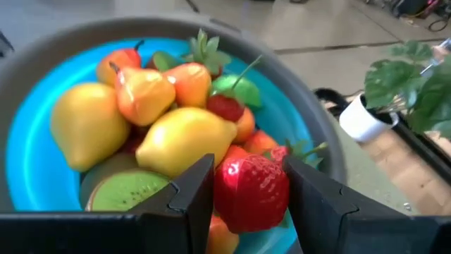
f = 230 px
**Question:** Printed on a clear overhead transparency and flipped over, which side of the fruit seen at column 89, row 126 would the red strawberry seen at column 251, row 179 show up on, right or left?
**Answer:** Left.

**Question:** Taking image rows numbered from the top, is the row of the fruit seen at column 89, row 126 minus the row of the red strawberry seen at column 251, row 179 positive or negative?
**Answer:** Negative.

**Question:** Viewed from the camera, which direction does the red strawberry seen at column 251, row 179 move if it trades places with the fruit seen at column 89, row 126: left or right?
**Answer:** Left.

